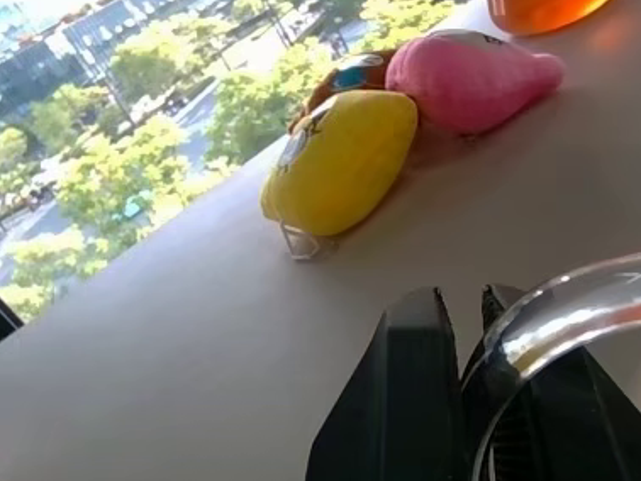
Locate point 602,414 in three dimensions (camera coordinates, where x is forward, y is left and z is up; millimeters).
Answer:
(67, -29, -18)

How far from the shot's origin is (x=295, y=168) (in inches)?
13.98

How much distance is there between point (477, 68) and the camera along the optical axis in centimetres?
35.0

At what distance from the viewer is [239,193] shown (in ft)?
1.634

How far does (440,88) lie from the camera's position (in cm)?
35.7

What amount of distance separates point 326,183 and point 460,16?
264mm

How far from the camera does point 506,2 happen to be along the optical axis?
456mm

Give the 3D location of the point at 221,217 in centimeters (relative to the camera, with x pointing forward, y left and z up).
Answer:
(47.1, 6.5, 1.5)

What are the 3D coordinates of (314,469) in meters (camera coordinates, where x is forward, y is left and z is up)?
(0.066, 0.000, -0.023)

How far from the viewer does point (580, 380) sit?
70 mm

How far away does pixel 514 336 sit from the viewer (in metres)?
0.074

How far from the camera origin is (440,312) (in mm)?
80

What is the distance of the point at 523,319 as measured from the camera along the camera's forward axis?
7.6 centimetres
